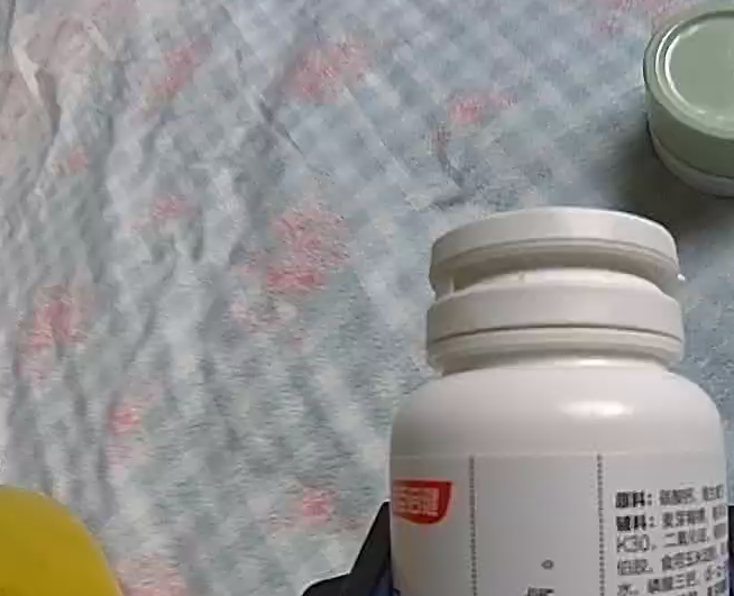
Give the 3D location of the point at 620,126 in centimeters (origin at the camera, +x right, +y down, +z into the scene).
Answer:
(9.6, -6.8, 25.0)

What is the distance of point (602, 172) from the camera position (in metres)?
0.246

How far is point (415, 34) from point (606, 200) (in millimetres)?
127

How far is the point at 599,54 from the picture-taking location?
0.872ft

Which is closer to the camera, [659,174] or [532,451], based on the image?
[532,451]

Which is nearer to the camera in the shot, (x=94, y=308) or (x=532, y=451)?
(x=532, y=451)

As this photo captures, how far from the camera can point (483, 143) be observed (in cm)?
26.9

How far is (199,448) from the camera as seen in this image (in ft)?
0.872

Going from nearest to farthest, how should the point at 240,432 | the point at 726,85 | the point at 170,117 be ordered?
the point at 726,85, the point at 240,432, the point at 170,117

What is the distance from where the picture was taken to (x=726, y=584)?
8.3 centimetres

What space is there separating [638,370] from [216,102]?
0.968ft

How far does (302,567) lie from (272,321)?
9.6 centimetres

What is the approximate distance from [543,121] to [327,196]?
0.310ft

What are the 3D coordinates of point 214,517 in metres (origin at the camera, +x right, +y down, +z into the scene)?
(-0.061, 0.081, 0.251)

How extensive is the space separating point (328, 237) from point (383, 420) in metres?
0.081

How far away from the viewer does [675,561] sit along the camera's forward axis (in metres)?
0.079

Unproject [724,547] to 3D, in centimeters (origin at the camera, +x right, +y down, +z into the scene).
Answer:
(5.0, 3.6, 8.5)

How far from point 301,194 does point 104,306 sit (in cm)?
10.7

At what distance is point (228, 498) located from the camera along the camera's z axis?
252 mm

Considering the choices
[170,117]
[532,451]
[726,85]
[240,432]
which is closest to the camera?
[532,451]

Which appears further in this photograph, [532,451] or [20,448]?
[20,448]

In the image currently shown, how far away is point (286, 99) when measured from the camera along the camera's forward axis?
1.048ft

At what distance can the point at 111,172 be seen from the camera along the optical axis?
1.138 ft
